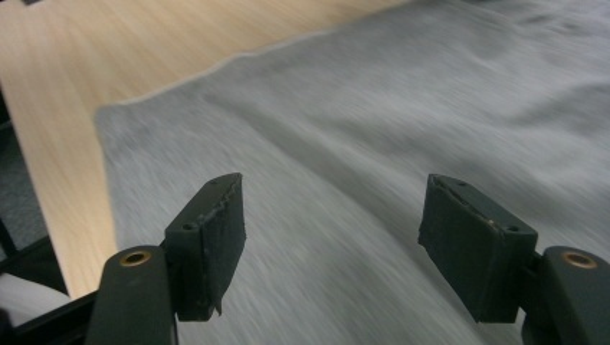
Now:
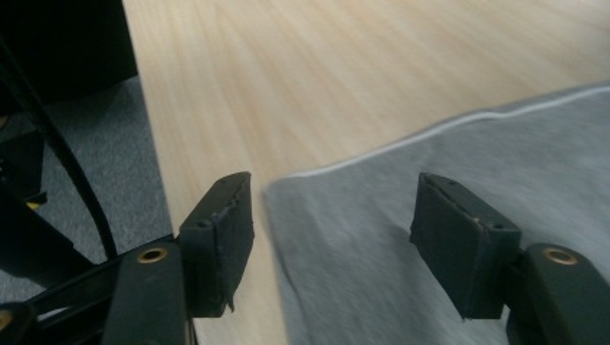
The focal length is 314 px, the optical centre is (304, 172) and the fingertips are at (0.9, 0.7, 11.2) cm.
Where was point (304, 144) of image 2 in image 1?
[124, 94]
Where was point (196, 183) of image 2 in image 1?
[51, 143]
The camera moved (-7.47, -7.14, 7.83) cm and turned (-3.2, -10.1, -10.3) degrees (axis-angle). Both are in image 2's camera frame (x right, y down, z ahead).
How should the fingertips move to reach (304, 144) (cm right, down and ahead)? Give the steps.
In image 1: (124, 94)
Lens distortion: small
With the camera's turn undone = (124, 94) rotated by (3.2, 10.1, 10.3) degrees = (206, 57)
Disparity in x = 206 - 304 = -98 px
Pixels from centre = 206 - 304 = -98 px
Depth = (focal length × move right - pixels from centre × move ahead) / disparity = (314 × (-7.47) - (-98) × 7.83) / (-98) = (-2345.58 - (-767.34)) / (-98) = -1578.24 / (-98) = 16.1 cm
Right of the camera = (x - centre x) × depth / focal length = (304 - 304) × 16.1 / 314 = 0.0 cm
Down from the camera = (y - centre y) × depth / focal length = (144 - 172) × 16.1 / 314 = -1.4 cm
Offset = (right, down, depth) - fingertips = (0.0, -1.4, 16.1) - (0.9, 0.7, 11.2) = (-0.9, -2.1, 4.9) cm
Would the fingertips close on that exact spot? no
